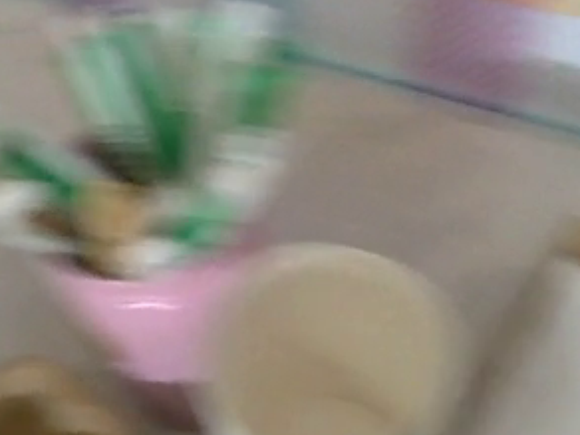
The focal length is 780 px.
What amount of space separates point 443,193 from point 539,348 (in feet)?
0.452

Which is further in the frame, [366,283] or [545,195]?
[545,195]

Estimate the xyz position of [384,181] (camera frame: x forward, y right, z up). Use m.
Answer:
(0.549, 0.063, 0.025)

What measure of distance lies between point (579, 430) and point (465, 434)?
5.4 centimetres

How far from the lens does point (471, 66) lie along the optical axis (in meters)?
0.590

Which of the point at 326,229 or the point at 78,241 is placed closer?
the point at 78,241

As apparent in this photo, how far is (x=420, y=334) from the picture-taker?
28.1 centimetres

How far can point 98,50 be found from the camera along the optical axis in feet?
1.148

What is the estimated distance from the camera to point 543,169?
0.550 meters

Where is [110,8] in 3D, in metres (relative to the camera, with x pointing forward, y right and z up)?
(0.712, -0.168, 0.195)

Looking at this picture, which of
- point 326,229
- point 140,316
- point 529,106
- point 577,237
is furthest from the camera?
point 529,106

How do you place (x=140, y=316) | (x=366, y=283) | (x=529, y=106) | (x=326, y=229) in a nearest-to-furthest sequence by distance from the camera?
(x=366, y=283)
(x=140, y=316)
(x=326, y=229)
(x=529, y=106)

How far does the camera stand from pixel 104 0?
72.2 cm

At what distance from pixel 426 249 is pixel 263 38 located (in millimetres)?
229

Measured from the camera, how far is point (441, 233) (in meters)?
0.520

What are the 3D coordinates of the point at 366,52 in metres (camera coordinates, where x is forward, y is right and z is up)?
(0.626, 0.059, 0.130)

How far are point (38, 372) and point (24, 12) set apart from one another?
1.400 feet

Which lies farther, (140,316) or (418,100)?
(418,100)

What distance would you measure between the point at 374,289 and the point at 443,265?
22.0 cm

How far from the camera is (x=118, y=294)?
1.096ft

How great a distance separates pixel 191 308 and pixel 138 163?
0.082 metres

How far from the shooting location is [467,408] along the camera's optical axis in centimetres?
43.7

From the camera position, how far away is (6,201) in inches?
11.41
